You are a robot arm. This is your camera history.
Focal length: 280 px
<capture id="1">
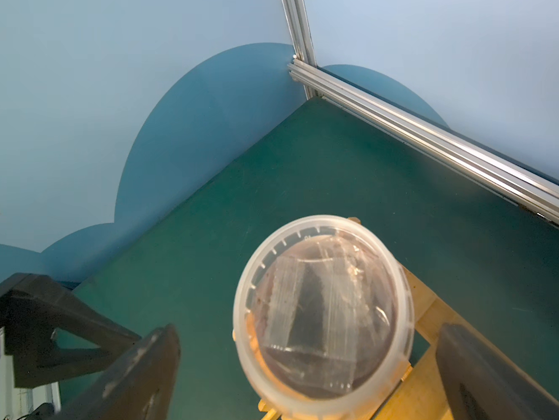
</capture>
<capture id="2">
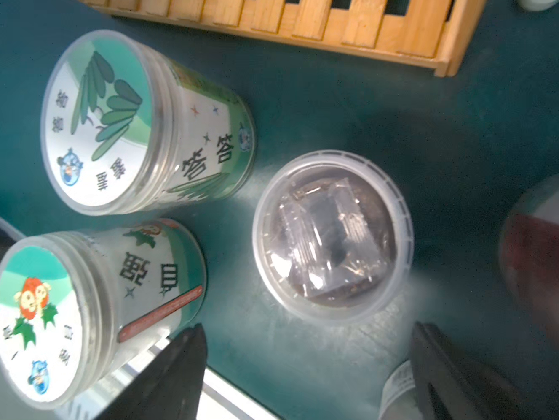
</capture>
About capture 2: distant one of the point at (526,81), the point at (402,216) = The point at (526,81)
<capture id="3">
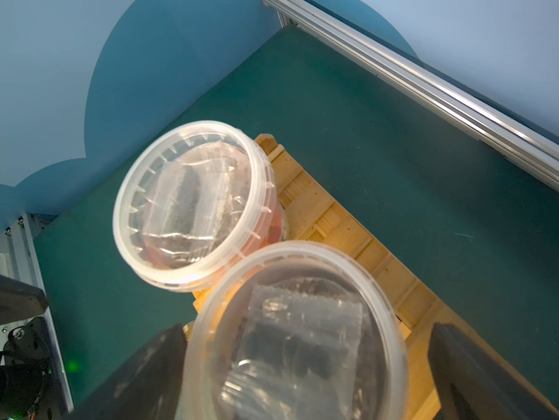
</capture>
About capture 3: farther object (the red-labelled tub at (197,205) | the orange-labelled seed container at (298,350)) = The red-labelled tub
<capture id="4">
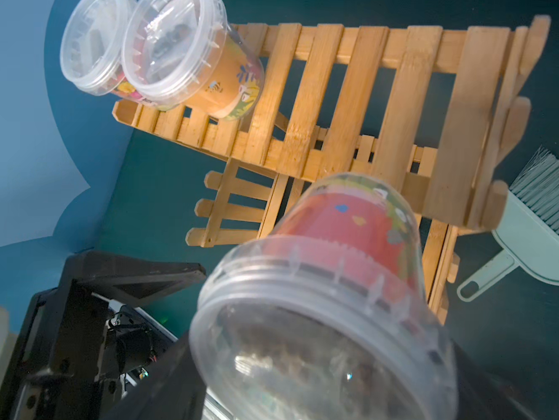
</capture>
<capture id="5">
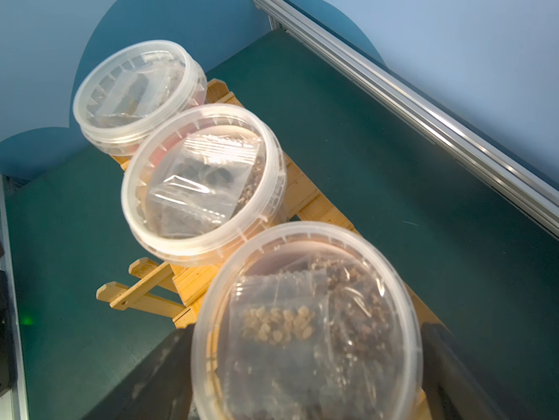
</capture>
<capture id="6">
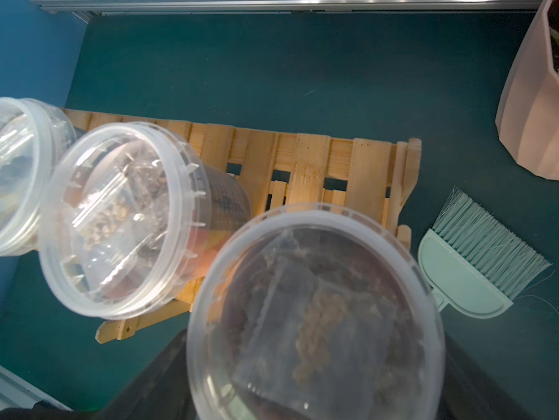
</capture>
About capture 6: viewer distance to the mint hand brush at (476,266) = 350 mm
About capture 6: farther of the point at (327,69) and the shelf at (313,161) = The point at (327,69)
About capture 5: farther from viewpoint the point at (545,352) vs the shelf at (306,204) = The point at (545,352)
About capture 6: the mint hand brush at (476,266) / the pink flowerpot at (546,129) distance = 177 mm
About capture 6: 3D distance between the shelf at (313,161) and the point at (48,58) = 769 mm
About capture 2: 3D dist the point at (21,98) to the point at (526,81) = 446 mm
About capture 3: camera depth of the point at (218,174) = 121 mm
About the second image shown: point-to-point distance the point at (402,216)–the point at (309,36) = 118 mm
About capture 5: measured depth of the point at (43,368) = 479 mm
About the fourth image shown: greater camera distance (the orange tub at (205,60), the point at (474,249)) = The point at (474,249)
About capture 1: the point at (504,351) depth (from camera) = 350 mm
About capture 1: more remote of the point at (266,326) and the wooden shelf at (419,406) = The wooden shelf at (419,406)
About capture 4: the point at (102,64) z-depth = 184 mm
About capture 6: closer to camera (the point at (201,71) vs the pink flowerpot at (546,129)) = The pink flowerpot at (546,129)
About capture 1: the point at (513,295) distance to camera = 374 mm
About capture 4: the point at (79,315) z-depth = 214 mm
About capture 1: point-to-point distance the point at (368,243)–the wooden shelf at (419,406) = 85 mm
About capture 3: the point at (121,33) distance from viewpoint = 522 mm
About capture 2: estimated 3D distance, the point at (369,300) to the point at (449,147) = 98 mm
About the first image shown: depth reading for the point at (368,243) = 111 mm
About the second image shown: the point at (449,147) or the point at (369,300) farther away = The point at (449,147)
